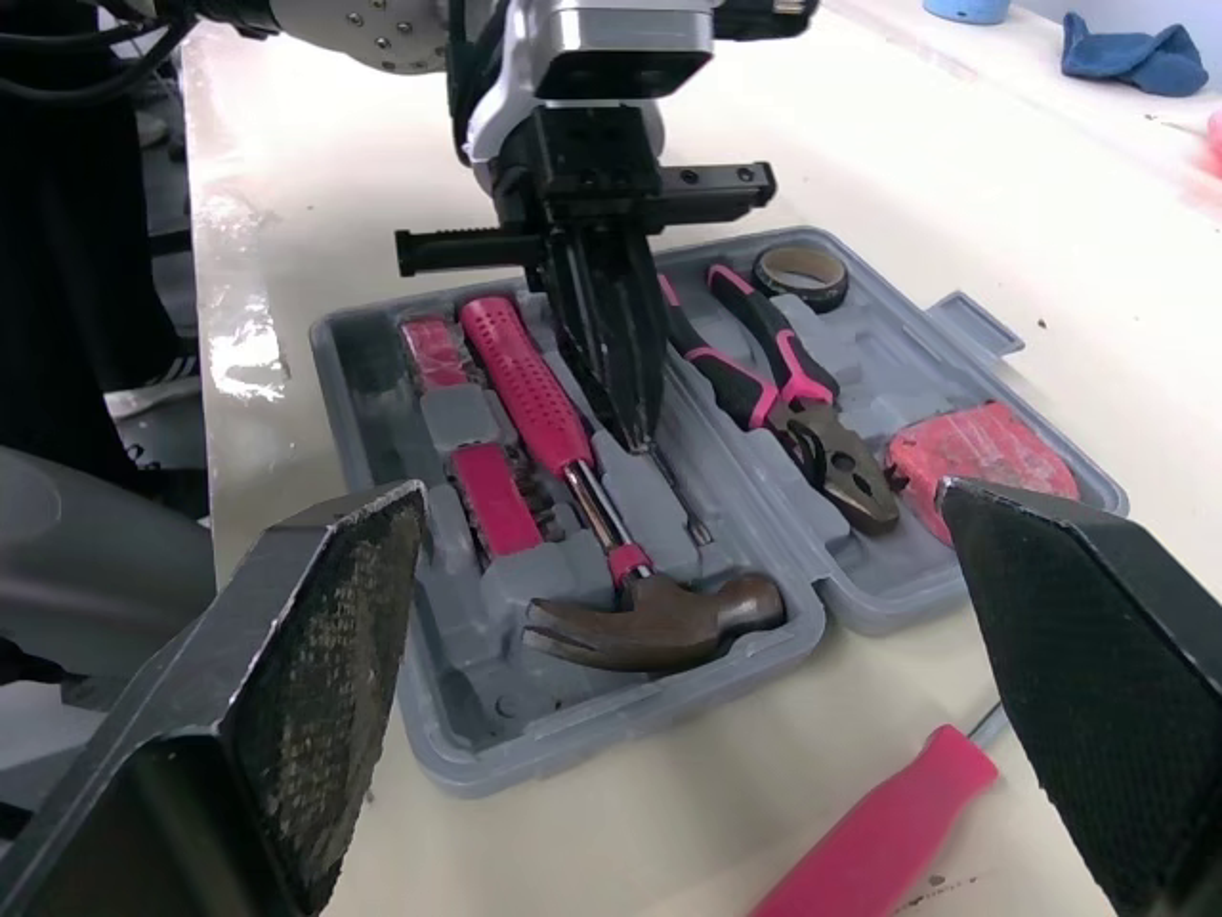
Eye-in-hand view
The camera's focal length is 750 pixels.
Suppose a cable pulls the tape roll at (808, 272) and the red-handled screwdriver at (881, 849) toward the lens at the same speed. Does the tape roll at (808, 272) arrive first? no
Of the two ends of the x-interval covering the tape roll at (808, 272) and the dotted red handle at (541, 409), which, right or left, is set by the tape roll at (808, 272)? right
A cursor meant for the dotted red handle at (541, 409) was placed on the red-handled screwdriver at (881, 849) by mistake. Which direction, as seen in this photo, corrects it: left or right? left
To group a napkin with the tape roll at (808, 272), which side of the photo, right or left, should it be placed on? right
If the picture were mirrored top-to-bottom, would the red-handled screwdriver at (881, 849) then sit nearer the top edge than the tape roll at (808, 272)? yes
